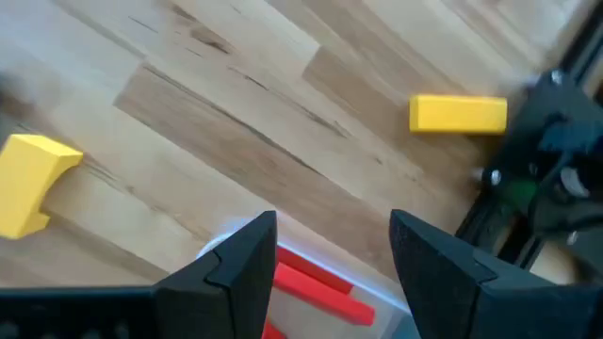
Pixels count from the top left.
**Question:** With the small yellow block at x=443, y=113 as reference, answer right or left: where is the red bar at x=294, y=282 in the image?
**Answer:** left

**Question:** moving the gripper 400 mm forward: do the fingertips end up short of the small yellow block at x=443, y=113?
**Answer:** Nope.

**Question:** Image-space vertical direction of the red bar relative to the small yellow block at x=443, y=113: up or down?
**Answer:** down

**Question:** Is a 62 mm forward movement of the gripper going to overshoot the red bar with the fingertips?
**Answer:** Nope.

